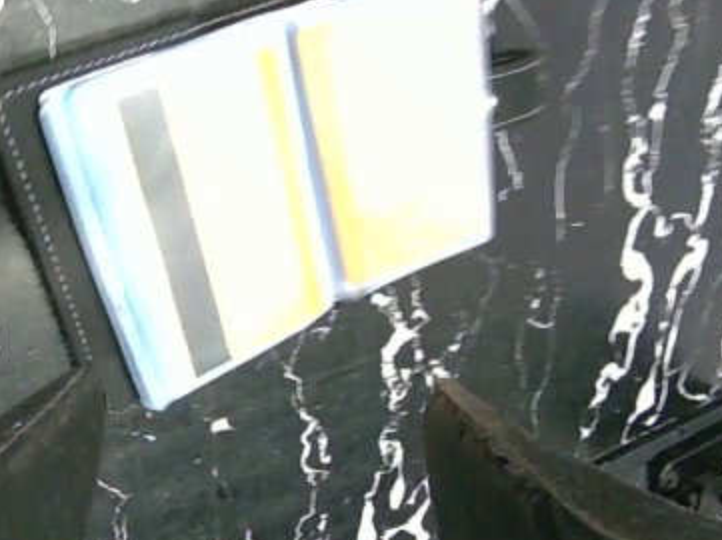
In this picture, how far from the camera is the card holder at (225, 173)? Close to 21.2 centimeters.
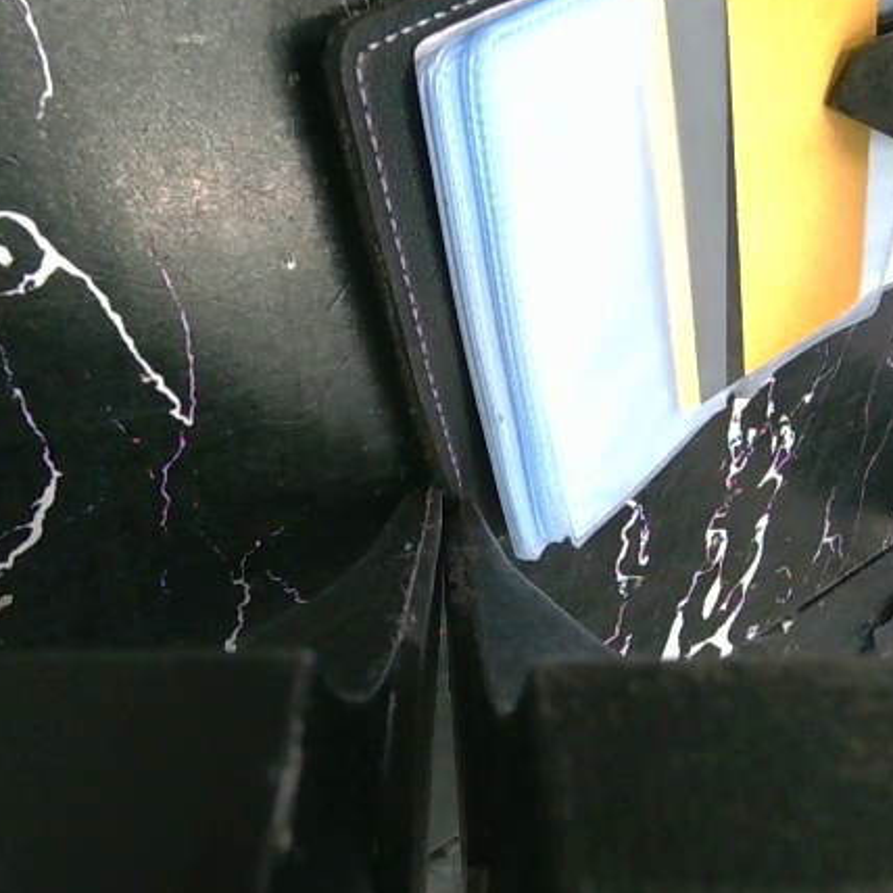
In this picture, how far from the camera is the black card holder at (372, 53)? Close to 10.0 centimeters.
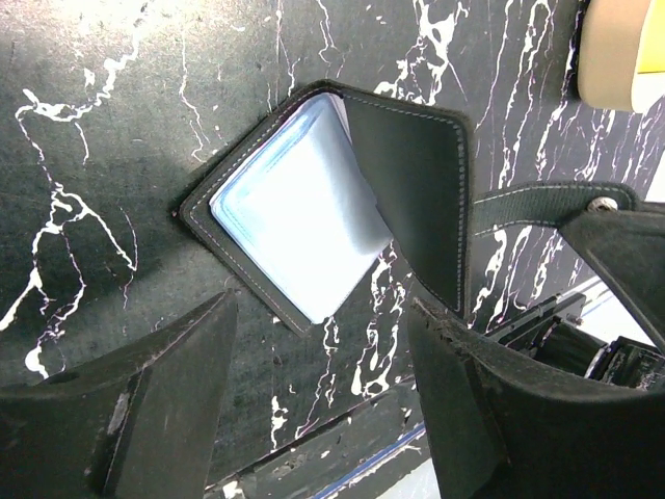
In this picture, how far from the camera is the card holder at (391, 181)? Close to 17.7 centimeters.
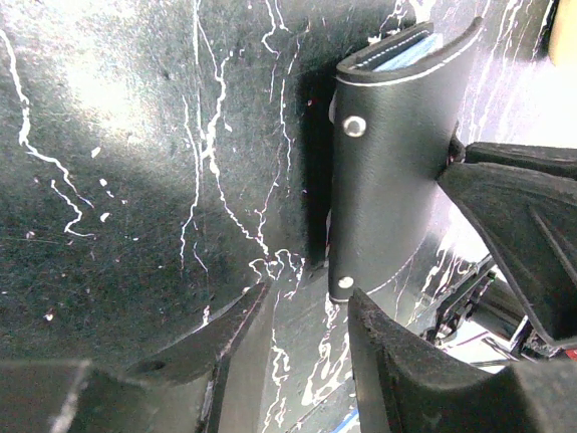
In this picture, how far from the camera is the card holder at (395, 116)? Close to 12.1 centimeters.
